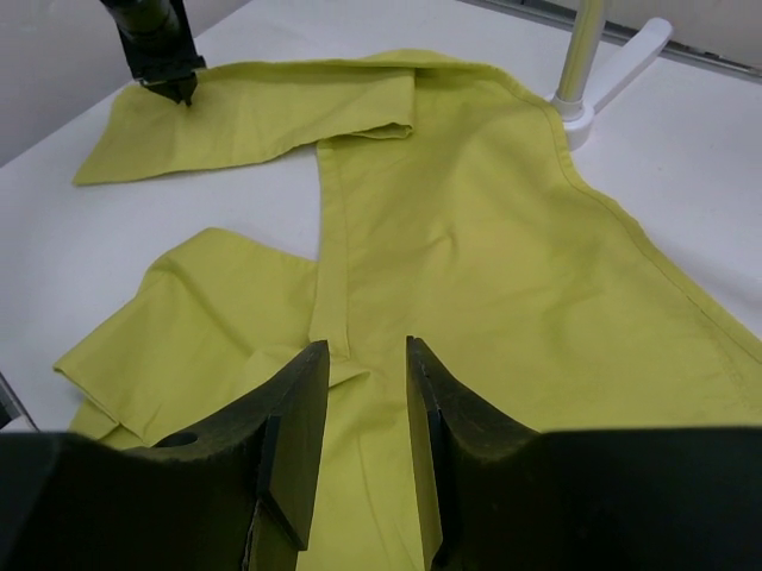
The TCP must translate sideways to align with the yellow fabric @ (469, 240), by 7.9 centimeters right.
